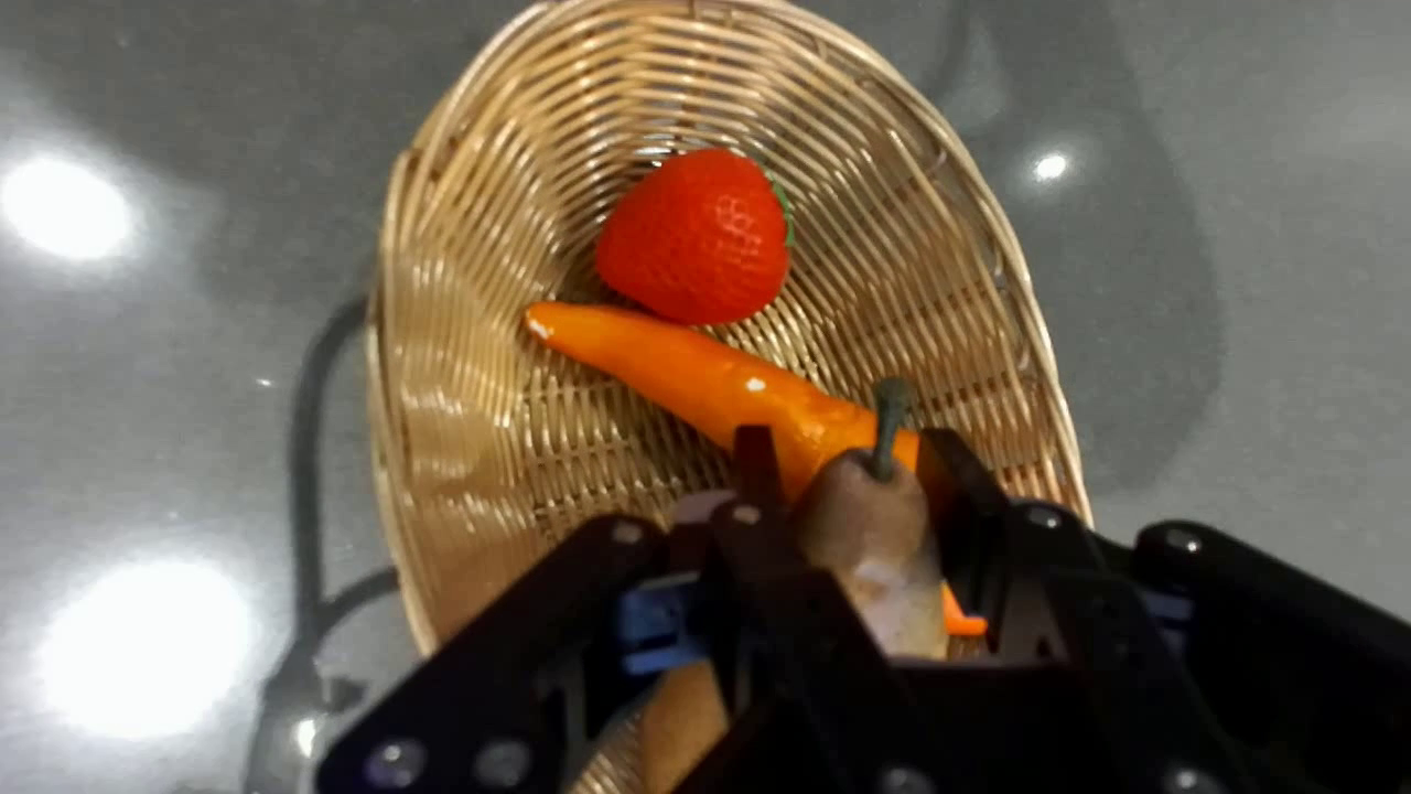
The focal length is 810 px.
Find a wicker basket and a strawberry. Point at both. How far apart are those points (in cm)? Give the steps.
Wicker basket: pixel (614, 84), depth: about 19.4 cm
Strawberry: pixel (692, 244), depth: about 19.1 cm
Gap in the image plane: about 4.3 cm
Depth gap = 19.4 - 19.1 = 0.3 cm
Straight-line distance = sqrt(gap in the image plane^2 + depth gap^2) = sqrt(4.3^2 + 0.3^2) = 4.3 cm
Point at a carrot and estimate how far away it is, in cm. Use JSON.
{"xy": [708, 382], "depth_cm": 20.0}
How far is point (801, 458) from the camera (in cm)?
19.4
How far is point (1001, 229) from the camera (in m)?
0.201
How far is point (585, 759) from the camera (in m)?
0.107
